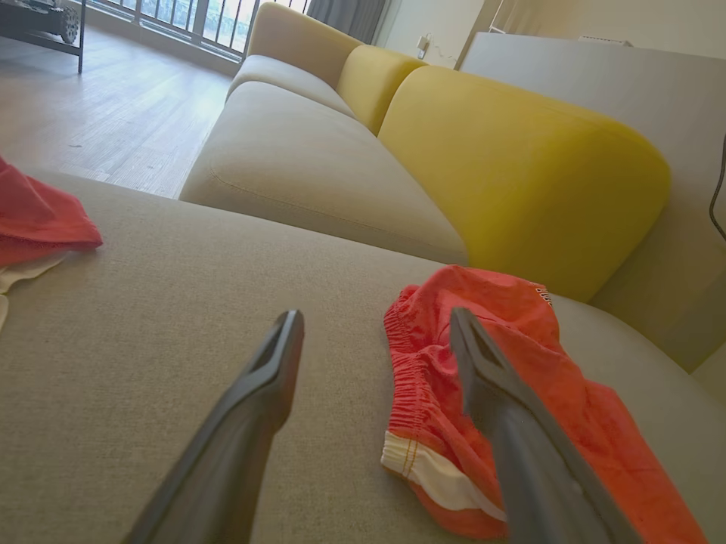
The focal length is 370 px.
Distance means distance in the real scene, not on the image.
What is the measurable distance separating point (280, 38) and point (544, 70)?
1776 mm

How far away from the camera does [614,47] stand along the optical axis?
3.137 ft

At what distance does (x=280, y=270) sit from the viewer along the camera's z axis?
35.2 centimetres

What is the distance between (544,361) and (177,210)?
14.87 inches

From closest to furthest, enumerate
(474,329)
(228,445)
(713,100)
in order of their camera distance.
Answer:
(228,445), (474,329), (713,100)

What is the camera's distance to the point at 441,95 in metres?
1.14

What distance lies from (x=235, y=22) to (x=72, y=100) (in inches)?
80.63

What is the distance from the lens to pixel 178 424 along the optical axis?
20.3cm

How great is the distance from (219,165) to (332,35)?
2115 millimetres

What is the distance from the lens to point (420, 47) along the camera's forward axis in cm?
206.0

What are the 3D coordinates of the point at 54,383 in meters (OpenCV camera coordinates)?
(-0.162, 0.059, 0.196)

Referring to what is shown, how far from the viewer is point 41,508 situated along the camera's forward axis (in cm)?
15.4

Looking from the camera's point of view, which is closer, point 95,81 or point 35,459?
point 35,459

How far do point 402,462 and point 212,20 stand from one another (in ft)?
11.99

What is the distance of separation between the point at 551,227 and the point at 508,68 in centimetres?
95.3

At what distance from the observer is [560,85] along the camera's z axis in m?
1.11

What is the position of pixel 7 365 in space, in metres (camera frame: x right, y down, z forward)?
(-0.187, 0.049, 0.193)

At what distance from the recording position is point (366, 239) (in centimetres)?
72.1

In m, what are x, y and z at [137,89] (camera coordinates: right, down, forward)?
(-1.133, -0.917, 1.830)

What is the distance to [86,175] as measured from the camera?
1.05 m

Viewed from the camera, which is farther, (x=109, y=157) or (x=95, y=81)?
(x=95, y=81)

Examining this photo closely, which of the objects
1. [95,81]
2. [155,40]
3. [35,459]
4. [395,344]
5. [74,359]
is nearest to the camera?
[35,459]

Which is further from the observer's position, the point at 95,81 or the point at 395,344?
the point at 95,81
